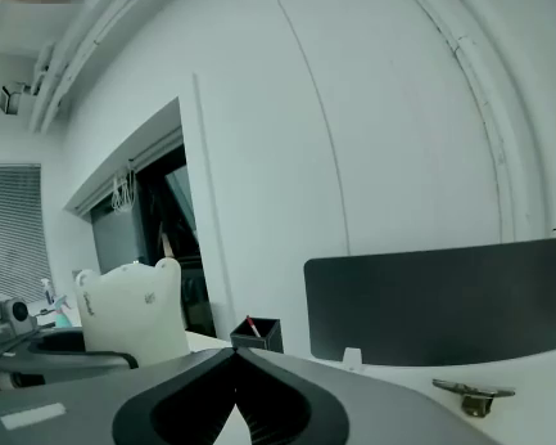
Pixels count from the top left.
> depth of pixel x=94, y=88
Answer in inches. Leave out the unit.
41.7
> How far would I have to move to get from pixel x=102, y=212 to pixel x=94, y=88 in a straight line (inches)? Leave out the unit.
48.3
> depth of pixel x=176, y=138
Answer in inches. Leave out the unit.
37.6
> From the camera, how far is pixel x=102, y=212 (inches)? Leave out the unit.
59.0
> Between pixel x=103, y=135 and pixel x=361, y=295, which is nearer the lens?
pixel x=361, y=295
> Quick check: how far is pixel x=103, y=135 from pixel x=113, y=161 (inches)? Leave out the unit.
9.1
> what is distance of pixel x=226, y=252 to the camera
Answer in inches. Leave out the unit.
27.8
